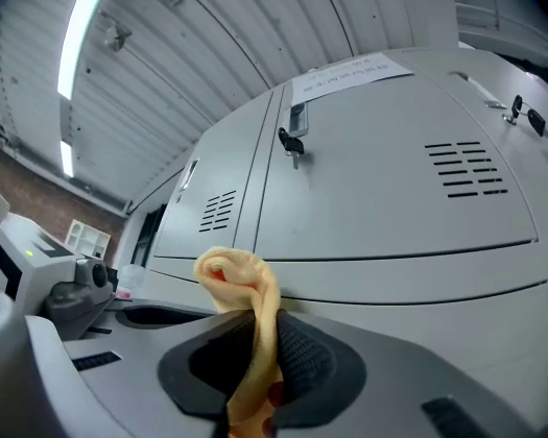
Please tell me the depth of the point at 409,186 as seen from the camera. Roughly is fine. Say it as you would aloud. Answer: eleven centimetres
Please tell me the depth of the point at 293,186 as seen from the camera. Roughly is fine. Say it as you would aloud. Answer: seventeen centimetres
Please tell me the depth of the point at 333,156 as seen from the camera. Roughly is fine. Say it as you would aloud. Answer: sixteen centimetres
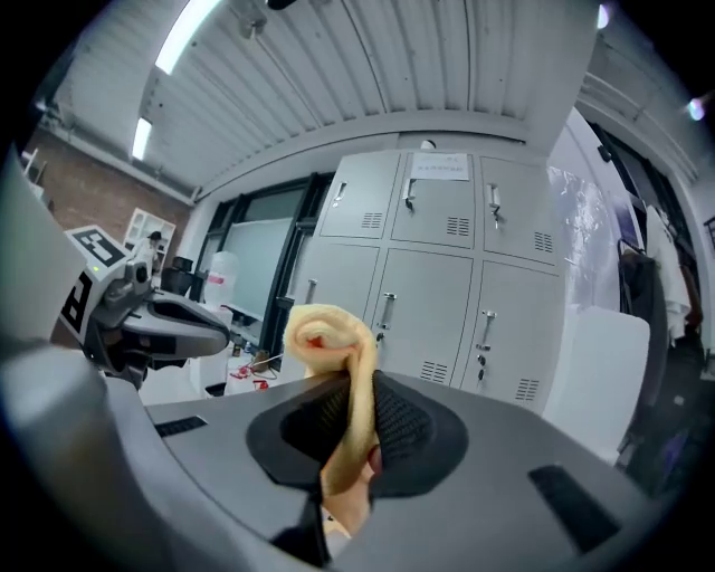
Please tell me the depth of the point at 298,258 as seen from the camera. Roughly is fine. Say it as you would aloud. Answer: one hundred seventy-seven centimetres
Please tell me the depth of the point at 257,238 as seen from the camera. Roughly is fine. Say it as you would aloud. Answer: two hundred eleven centimetres
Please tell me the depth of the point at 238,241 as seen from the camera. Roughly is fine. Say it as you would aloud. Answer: two hundred thirty centimetres
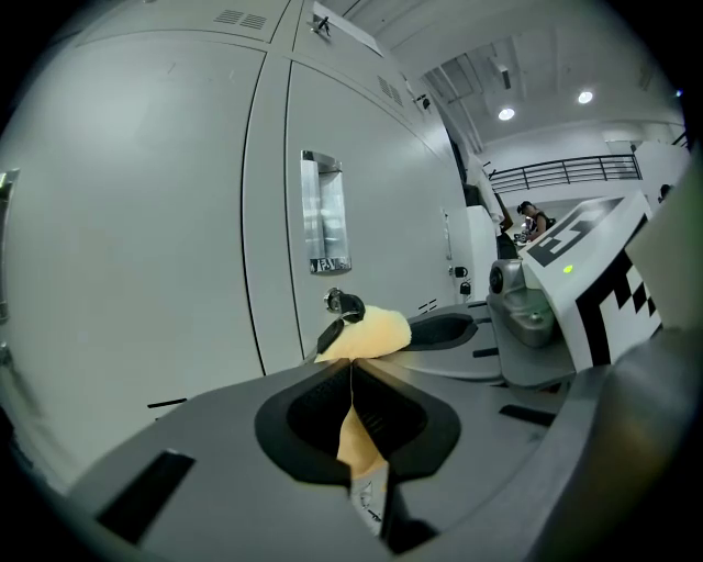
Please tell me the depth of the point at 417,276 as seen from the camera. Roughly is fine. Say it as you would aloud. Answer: twenty-three centimetres
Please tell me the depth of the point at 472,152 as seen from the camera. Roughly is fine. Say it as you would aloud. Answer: four hundred fifteen centimetres
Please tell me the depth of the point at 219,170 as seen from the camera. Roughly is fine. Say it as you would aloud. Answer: eight centimetres
